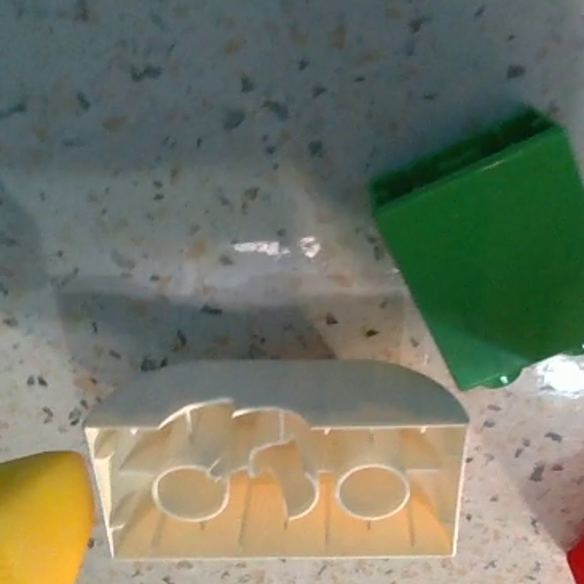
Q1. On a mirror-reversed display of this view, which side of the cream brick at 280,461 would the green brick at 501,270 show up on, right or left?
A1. left

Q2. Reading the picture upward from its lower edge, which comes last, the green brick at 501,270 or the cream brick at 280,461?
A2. the green brick

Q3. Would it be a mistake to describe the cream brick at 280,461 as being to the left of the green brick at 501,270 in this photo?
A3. no

